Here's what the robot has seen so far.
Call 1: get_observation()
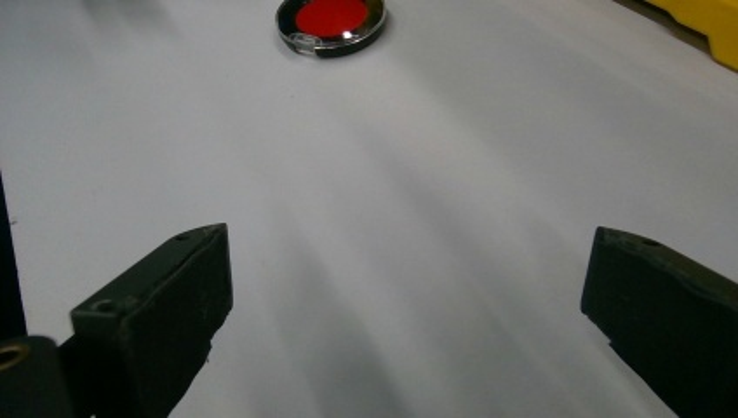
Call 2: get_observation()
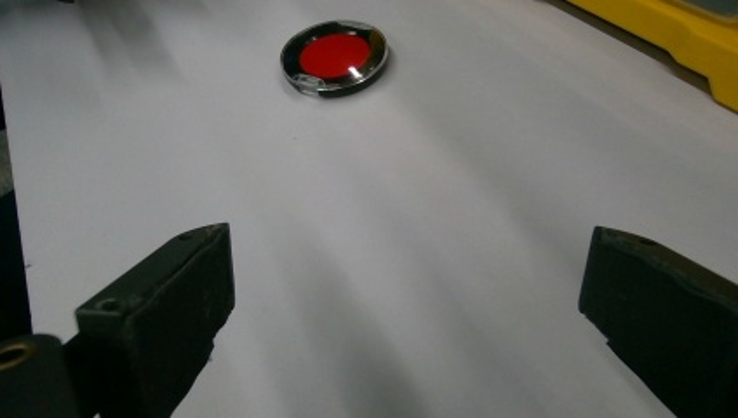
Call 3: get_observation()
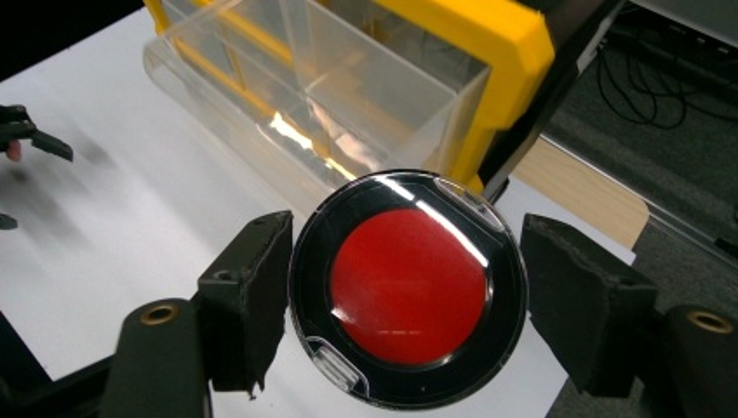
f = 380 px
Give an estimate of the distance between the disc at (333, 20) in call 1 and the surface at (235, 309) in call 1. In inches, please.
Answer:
approx. 6.2 inches
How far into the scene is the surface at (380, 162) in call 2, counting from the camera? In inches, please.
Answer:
approx. 7.0 inches
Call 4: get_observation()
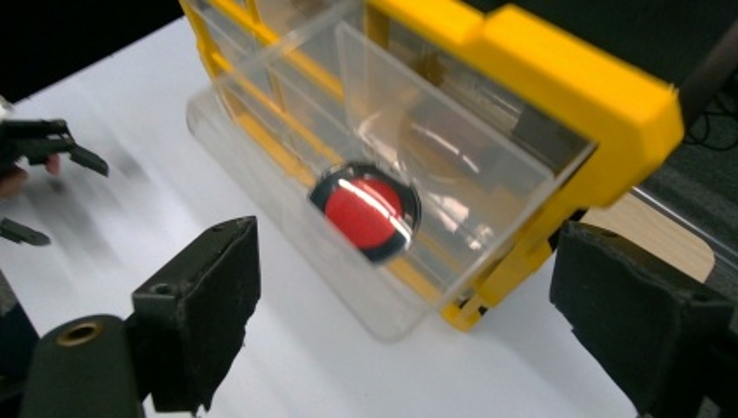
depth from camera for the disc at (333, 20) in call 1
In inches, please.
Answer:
approx. 8.0 inches
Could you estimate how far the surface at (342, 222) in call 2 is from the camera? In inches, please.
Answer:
approx. 6.4 inches
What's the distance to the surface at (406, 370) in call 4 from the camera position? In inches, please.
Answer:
approx. 14.5 inches
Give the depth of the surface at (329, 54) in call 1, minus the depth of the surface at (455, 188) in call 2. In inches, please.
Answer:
1.4 inches
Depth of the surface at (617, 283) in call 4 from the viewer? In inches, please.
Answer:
approx. 2.9 inches
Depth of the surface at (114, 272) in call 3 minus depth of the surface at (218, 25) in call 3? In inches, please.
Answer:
approx. 9.2 inches
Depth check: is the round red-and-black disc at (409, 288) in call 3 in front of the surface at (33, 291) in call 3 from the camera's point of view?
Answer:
yes
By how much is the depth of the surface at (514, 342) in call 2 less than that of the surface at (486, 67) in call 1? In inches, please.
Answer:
2.3 inches
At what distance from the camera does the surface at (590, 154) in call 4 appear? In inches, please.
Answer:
approx. 5.2 inches
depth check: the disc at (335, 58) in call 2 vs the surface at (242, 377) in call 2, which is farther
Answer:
the disc at (335, 58) in call 2
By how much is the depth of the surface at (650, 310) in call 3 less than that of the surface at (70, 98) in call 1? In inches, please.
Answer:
5.3 inches
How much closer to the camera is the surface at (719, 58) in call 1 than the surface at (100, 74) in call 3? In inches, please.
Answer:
14.8 inches
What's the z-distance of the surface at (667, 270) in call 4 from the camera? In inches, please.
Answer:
approx. 2.7 inches
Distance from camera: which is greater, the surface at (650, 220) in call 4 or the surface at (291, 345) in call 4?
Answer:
the surface at (650, 220) in call 4
